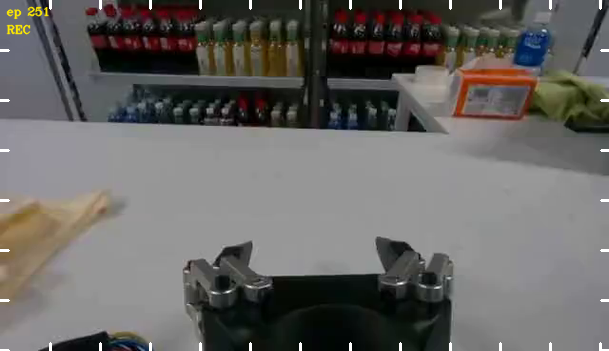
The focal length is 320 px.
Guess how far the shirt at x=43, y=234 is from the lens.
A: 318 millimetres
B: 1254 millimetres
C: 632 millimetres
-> A
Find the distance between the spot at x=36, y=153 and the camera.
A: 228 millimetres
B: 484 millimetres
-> B
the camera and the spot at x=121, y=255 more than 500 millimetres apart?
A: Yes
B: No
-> B
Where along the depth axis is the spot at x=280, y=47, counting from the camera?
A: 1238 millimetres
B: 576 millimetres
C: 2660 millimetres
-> A
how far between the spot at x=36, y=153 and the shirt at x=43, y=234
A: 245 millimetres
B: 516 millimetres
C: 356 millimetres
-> A
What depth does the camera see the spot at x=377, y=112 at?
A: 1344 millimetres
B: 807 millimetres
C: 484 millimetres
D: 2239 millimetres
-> A
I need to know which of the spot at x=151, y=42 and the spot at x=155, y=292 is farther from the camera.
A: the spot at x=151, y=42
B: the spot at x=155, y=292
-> A
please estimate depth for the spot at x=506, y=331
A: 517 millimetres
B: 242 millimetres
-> B
